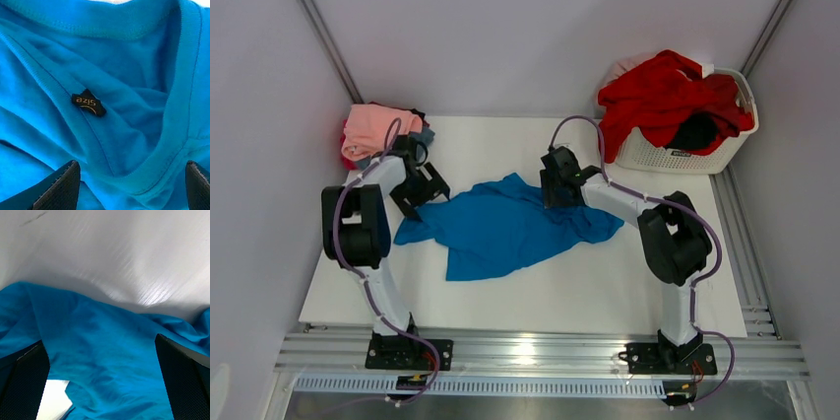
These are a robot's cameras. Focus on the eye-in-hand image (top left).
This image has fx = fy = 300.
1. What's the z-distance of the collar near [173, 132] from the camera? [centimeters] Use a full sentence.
The distance between the lens and the collar near [173, 132] is 15.1 cm.
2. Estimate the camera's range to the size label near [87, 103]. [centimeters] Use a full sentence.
The size label near [87, 103] is at a depth of 15.5 cm.
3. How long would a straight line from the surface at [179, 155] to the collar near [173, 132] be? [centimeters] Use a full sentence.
Between the surface at [179, 155] and the collar near [173, 132], the distance is 1.3 cm.
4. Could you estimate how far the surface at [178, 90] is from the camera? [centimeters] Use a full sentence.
The surface at [178, 90] sits 15.3 cm from the camera.
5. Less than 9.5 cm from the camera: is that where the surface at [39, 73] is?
No.
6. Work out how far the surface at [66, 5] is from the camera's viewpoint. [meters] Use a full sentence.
The depth of the surface at [66, 5] is 0.171 m.
